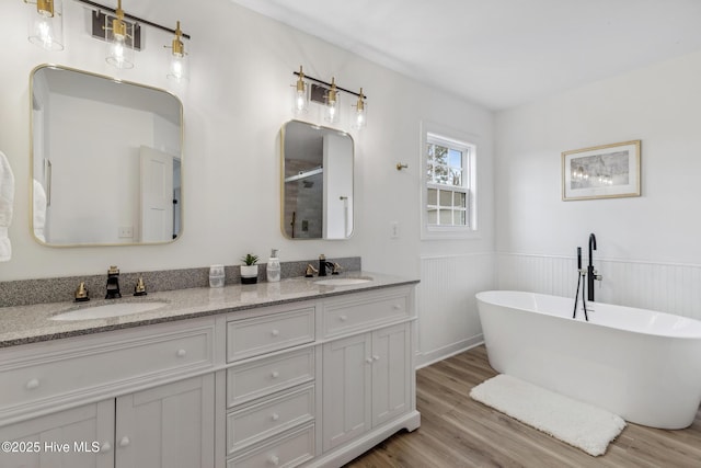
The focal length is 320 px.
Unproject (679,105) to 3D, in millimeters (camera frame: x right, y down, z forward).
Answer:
(2568, -1000, 2527)

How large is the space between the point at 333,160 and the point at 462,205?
178cm

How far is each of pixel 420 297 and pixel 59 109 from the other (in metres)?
2.66

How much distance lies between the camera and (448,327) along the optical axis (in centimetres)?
317

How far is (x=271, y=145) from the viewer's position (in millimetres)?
2039

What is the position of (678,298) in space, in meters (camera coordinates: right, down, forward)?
(2.56, 0.50, 2.53)

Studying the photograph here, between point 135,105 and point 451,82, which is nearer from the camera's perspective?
point 135,105

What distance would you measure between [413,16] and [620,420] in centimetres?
287

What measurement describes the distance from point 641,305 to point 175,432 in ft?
11.3

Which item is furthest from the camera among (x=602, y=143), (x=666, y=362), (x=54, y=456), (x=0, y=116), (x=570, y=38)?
(x=602, y=143)

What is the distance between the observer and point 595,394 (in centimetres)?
221

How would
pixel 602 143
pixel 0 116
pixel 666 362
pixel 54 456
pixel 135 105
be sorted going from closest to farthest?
pixel 54 456
pixel 0 116
pixel 135 105
pixel 666 362
pixel 602 143

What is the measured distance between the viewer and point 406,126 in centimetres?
280

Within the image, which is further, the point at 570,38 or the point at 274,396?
the point at 570,38

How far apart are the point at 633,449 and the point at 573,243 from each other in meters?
1.79

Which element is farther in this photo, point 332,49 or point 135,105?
point 332,49

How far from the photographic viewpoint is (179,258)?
1.72 meters

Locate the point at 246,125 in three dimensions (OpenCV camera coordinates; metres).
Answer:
(-0.62, -0.65, 1.95)

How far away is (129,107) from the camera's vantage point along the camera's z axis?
159cm

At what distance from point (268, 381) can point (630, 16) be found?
2.98 metres

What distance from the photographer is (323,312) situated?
162 centimetres

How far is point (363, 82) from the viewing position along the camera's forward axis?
2504mm

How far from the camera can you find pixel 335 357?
5.45 feet
